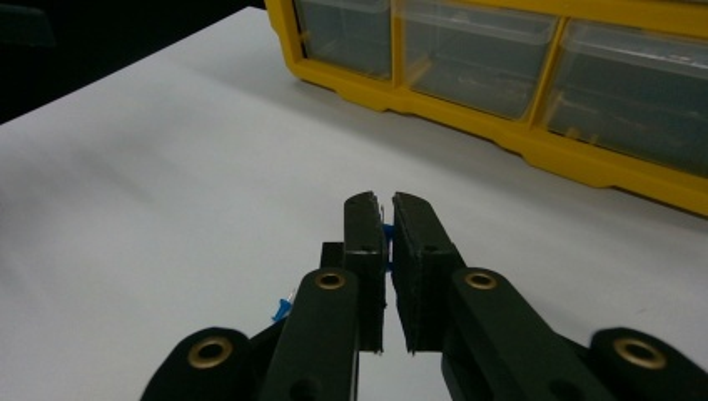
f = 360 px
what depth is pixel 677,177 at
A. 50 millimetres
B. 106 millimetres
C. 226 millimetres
C
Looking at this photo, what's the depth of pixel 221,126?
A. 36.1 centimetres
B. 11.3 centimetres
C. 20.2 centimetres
A
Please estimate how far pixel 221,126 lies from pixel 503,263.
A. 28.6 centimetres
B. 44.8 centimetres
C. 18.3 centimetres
A
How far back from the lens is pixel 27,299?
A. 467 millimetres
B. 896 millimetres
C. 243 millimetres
C
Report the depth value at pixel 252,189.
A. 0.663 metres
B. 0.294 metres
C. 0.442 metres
B
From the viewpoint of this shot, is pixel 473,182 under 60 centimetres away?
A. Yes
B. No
A
